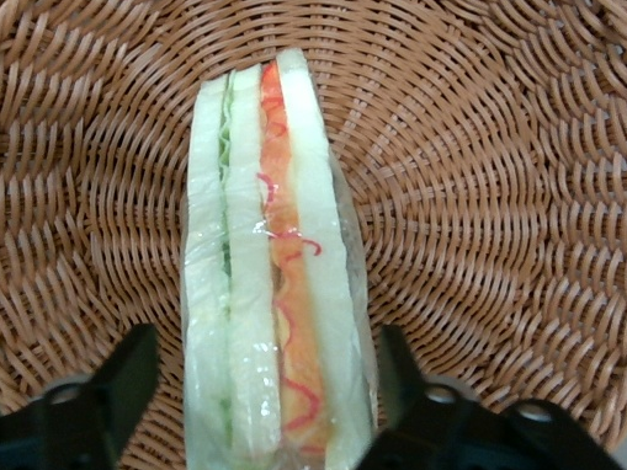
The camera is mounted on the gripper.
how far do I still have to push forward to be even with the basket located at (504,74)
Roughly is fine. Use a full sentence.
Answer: The basket located at (504,74) lies ahead of the gripper tips, along the gripper axis, by 6 centimetres.
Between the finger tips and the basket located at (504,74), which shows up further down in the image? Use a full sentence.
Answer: The finger tips are further down in the image.
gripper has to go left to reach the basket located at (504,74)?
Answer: No.
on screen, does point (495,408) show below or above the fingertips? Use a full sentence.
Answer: Point (495,408) appears below the fingertips in the 2D image.
